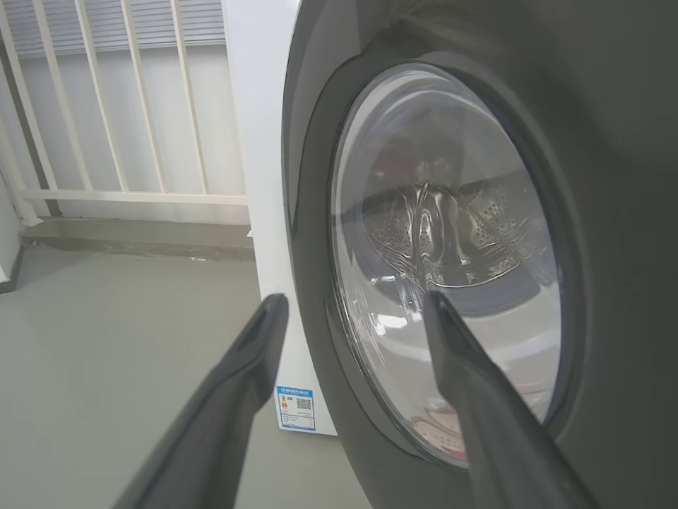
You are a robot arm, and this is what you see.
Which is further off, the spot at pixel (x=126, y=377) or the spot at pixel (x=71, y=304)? spot at pixel (x=71, y=304)
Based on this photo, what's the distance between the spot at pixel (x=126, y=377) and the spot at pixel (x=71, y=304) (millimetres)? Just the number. 429
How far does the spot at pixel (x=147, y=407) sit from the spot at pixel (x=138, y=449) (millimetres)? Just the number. 102
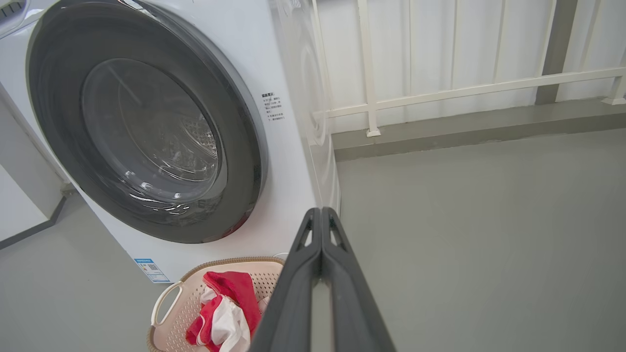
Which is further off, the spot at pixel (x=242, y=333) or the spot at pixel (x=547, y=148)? spot at pixel (x=547, y=148)
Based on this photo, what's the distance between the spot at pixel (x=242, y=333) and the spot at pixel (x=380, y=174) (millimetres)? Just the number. 776
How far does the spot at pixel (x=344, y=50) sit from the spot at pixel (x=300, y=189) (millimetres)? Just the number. 892
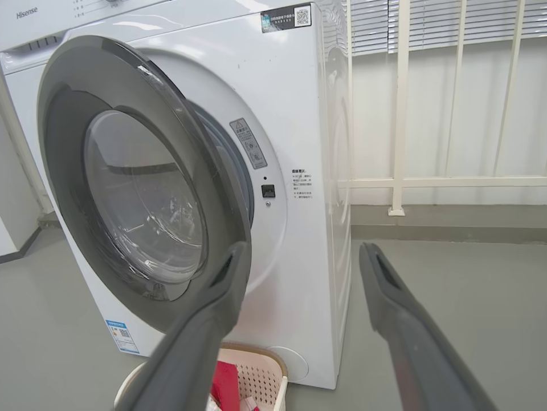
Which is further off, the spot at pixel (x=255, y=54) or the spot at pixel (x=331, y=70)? spot at pixel (x=331, y=70)
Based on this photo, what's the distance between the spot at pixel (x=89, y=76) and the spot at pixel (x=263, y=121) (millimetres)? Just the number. 237
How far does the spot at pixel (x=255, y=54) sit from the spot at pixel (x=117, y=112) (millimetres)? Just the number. 235
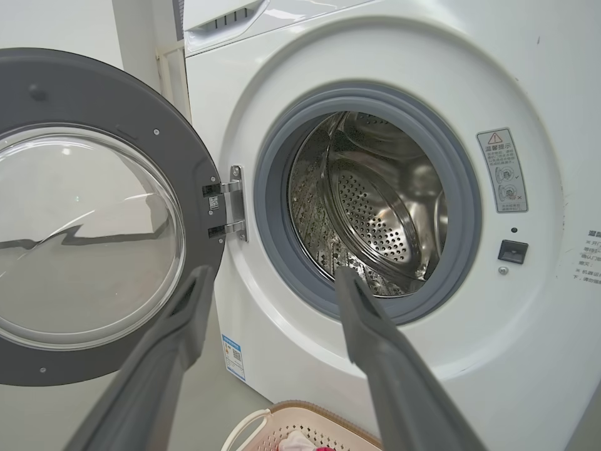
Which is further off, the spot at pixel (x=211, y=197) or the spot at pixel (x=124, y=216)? spot at pixel (x=211, y=197)
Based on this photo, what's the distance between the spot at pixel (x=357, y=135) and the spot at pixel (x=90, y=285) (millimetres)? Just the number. 566
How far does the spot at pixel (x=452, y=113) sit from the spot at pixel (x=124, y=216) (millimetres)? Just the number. 418
